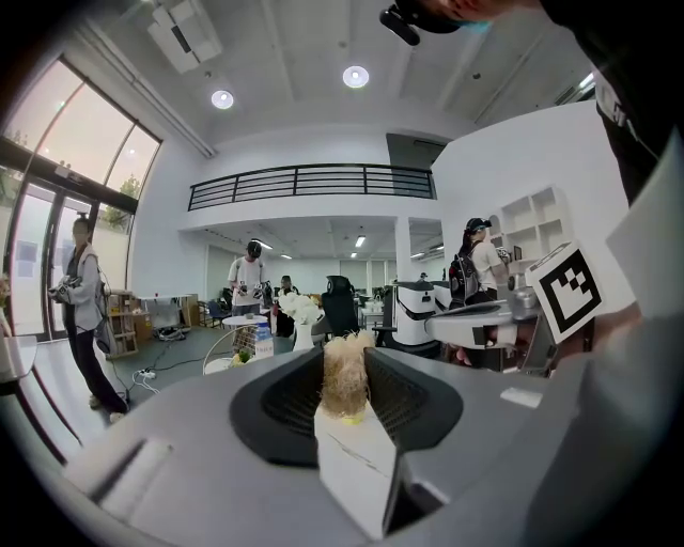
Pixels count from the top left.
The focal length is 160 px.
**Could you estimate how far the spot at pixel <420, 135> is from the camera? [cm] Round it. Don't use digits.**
Three hundred twenty-five centimetres.

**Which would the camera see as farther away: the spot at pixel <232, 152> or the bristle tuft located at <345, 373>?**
The spot at pixel <232, 152>.

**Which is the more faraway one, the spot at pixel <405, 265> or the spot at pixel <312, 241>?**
The spot at pixel <312, 241>.

